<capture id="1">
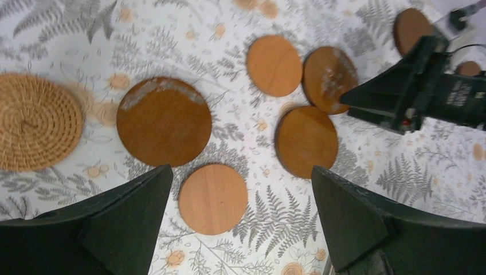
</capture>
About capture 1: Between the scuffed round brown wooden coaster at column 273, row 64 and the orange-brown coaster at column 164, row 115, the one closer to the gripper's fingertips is the orange-brown coaster.
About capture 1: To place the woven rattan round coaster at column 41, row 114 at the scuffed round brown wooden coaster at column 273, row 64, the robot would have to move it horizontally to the right in the image.
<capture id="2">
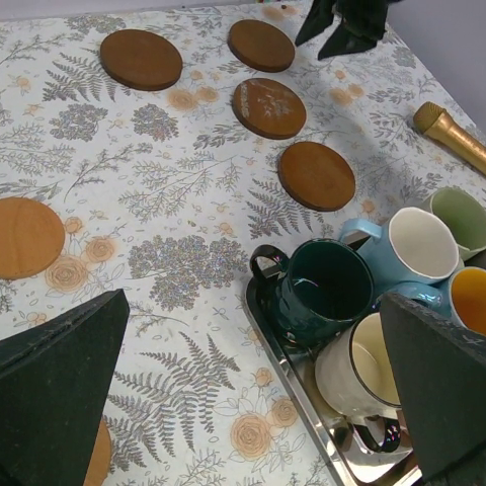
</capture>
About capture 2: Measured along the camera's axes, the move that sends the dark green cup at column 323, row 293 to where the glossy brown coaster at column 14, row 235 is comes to 0.313 m left, 0.064 m up and 0.064 m back.
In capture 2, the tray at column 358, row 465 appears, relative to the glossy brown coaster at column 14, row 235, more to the right.
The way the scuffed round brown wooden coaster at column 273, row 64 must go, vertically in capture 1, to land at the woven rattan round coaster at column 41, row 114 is down.
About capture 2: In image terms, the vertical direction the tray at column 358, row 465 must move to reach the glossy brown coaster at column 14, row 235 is up.
